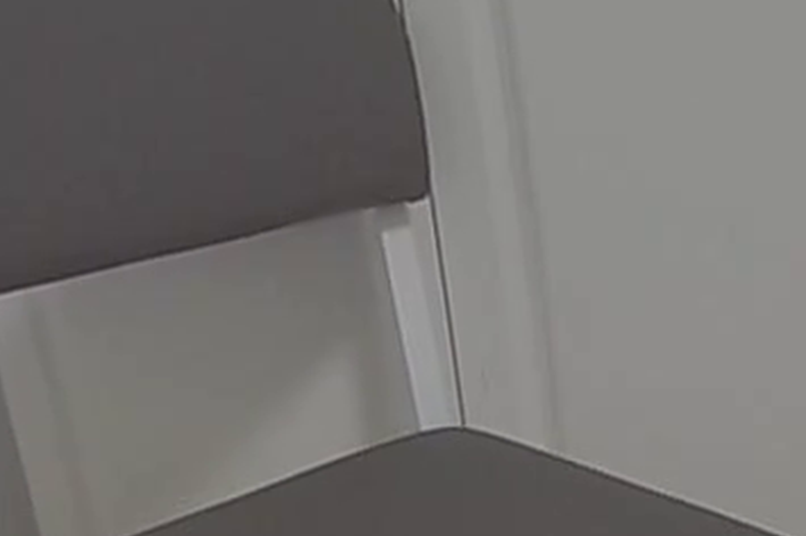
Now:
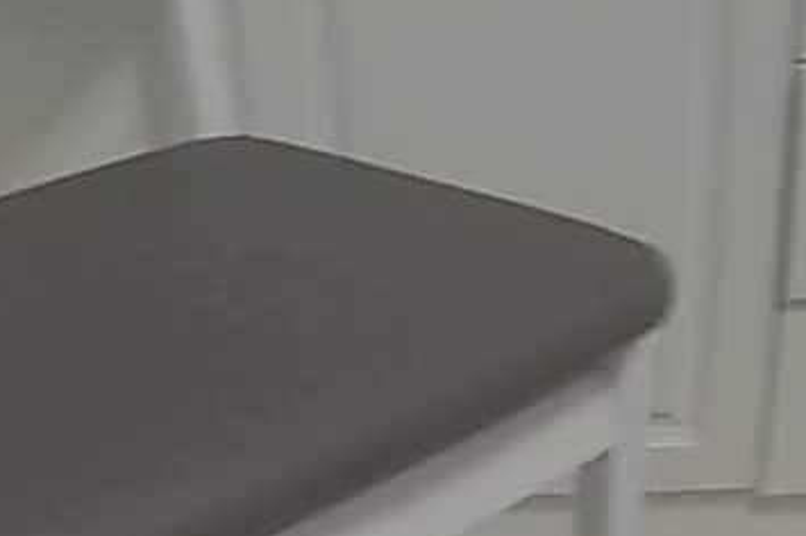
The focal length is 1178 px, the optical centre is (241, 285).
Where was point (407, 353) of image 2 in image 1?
out of view
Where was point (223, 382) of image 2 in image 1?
out of view
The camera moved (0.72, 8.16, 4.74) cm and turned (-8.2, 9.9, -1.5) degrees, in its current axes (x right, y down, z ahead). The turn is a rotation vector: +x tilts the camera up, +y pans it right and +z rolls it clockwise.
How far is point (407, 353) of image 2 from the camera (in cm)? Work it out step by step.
In image 1: out of view, so can't triangulate
Estimated depth ≈ 46.0 cm
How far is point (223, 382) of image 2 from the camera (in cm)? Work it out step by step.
In image 1: out of view, so can't triangulate
Estimated depth ≈ 45.2 cm
